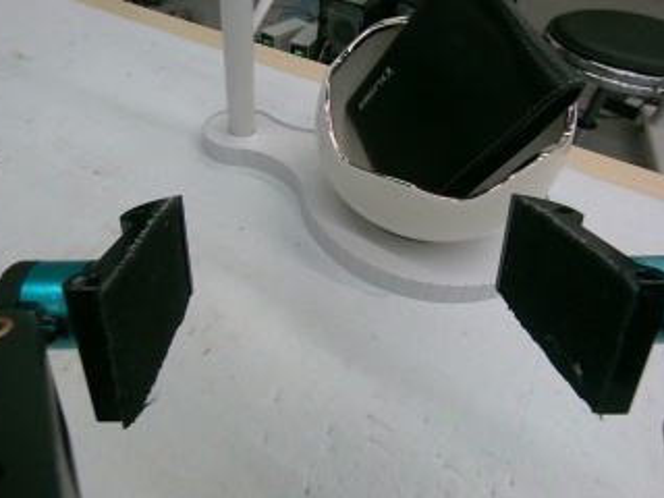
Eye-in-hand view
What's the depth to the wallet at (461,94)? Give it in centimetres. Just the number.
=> 21.9
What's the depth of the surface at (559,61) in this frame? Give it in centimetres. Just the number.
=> 19.1
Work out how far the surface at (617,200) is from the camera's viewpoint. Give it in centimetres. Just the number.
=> 33.8
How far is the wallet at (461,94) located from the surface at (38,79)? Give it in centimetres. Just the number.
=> 36.9
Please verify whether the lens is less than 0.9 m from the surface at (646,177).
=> yes
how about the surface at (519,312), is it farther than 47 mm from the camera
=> yes
